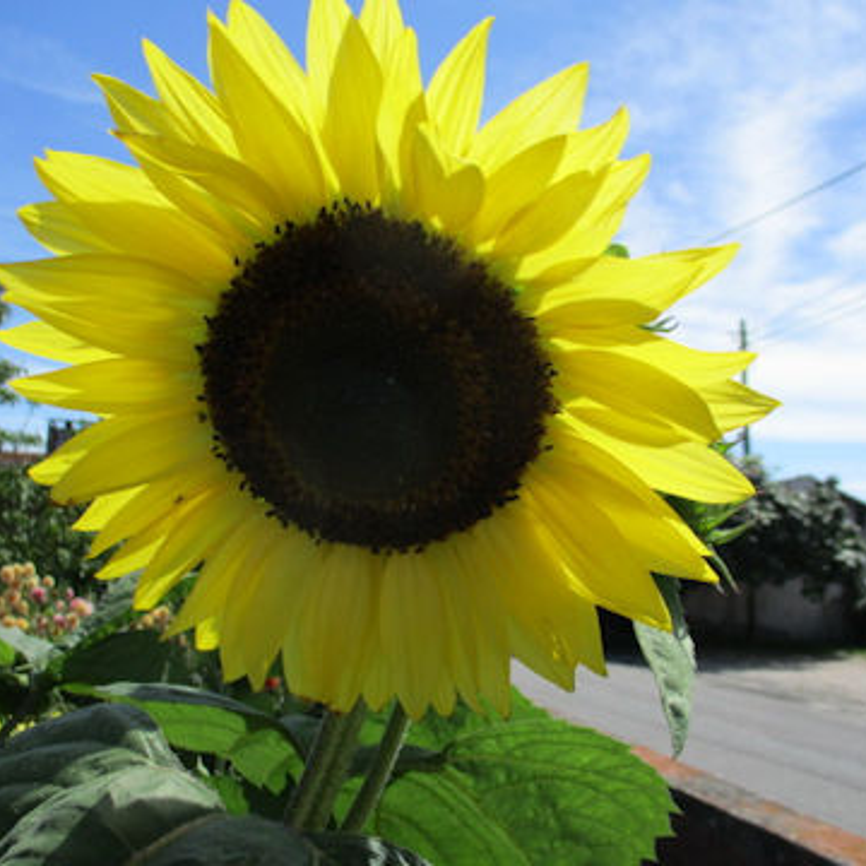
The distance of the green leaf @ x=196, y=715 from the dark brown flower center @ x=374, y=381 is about 16.6 cm.
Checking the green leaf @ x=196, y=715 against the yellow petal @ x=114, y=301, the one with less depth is the yellow petal.
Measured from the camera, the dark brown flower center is 52.1 cm away.
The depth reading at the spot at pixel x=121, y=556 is 52.1 cm.
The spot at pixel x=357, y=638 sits 51.8 cm from the camera.
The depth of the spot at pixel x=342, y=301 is 51.8 cm.
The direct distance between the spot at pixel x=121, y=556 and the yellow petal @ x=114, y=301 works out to 9.1 cm.
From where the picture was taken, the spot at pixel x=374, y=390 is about 52.0 cm away.
